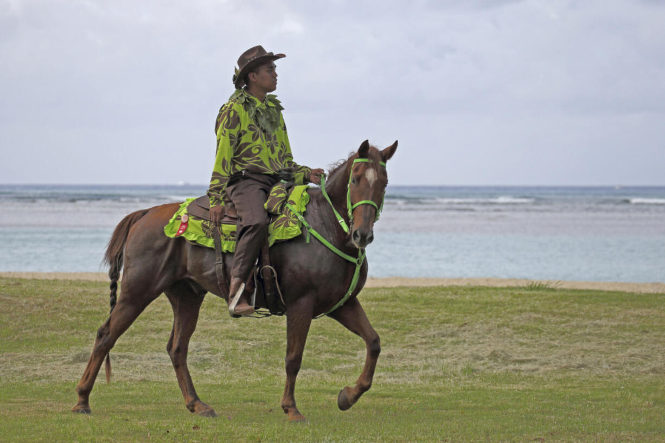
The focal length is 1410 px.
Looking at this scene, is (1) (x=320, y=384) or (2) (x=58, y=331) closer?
(1) (x=320, y=384)

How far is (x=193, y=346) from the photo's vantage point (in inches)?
843

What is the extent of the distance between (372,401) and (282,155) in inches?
126

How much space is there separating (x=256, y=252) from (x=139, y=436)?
217cm

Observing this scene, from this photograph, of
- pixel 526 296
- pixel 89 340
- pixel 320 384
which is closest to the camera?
pixel 320 384

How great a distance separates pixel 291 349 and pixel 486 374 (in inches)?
276

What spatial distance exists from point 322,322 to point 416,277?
1577cm

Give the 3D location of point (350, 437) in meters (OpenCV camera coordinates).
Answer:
(0.14, 1.78, 11.55)

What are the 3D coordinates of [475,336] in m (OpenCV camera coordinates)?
(2.34, 1.88, 22.91)

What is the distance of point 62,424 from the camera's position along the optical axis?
479 inches

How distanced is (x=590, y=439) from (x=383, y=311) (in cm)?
1451

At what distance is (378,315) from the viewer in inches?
1008

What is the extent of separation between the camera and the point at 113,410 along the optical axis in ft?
46.0

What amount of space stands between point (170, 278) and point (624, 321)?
12.6m

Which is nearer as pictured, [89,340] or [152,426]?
[152,426]

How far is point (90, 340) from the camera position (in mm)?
21594

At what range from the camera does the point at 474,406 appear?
14914 millimetres

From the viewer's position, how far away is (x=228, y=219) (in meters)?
13.3

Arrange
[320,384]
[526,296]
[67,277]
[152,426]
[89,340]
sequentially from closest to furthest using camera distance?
[152,426]
[320,384]
[89,340]
[526,296]
[67,277]

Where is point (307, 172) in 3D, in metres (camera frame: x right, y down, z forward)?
(-0.25, -0.48, 13.72)

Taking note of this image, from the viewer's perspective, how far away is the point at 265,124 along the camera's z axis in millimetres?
13516

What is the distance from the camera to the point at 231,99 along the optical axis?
1358 cm

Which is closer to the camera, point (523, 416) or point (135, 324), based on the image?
point (523, 416)
